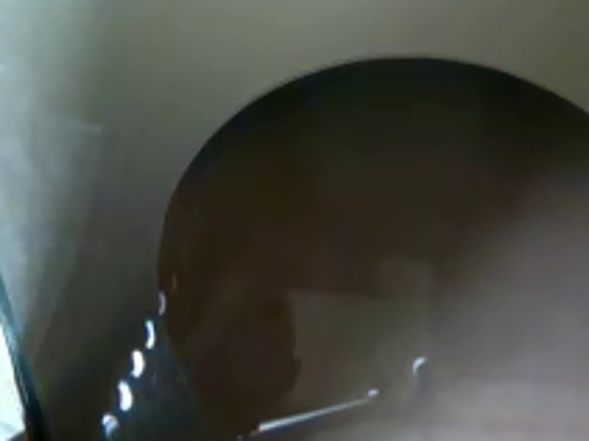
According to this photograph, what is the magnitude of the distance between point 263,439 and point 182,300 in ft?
0.052

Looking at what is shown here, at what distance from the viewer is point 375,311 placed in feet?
0.260

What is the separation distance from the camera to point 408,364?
0.265 feet

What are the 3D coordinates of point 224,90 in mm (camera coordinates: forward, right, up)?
(73, -5, 10)

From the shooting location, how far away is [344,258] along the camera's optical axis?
0.255ft

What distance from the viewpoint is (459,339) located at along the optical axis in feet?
0.258

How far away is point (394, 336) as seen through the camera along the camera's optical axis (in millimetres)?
80

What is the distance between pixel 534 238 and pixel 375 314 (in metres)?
0.015

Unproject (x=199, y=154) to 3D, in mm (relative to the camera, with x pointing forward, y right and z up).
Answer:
(76, -7, 5)

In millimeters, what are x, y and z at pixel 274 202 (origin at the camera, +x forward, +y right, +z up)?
(77, -1, 2)

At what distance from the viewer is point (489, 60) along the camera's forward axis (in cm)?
6.8

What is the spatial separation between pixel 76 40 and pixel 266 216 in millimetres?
20

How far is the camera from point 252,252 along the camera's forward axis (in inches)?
3.12

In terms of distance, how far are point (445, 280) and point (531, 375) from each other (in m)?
0.012

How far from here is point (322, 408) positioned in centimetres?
8.5

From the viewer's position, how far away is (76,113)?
77mm

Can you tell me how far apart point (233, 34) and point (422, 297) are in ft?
0.088
